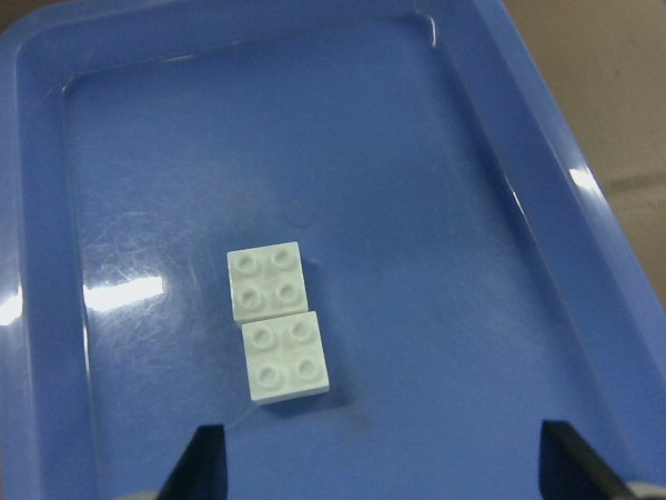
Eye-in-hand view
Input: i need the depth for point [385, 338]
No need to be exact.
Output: About 0.24m
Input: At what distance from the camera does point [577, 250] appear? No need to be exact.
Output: About 0.23m
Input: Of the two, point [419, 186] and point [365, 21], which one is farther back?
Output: Point [365, 21]
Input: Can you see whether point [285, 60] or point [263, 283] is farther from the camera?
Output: Point [285, 60]
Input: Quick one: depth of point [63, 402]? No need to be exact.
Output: About 0.21m
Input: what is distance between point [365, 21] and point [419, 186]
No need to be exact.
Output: About 0.11m
